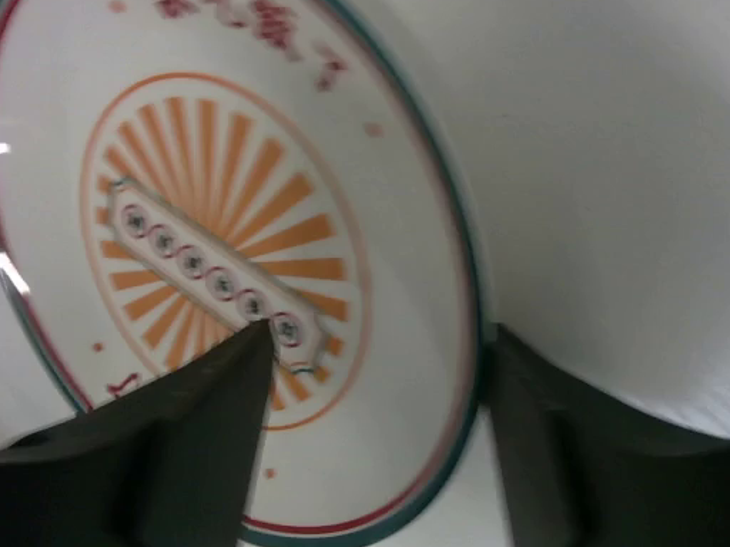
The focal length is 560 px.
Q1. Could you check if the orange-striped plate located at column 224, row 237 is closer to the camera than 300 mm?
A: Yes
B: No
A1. A

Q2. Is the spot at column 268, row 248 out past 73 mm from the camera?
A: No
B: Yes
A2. B

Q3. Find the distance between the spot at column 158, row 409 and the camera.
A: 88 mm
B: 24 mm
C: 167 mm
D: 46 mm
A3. A

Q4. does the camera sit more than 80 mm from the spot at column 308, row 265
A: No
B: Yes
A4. B

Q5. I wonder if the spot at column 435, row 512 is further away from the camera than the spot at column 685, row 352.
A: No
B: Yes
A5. B

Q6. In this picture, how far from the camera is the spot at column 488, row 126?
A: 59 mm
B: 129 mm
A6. B

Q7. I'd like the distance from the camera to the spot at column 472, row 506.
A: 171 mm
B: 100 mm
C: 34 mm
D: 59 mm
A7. A

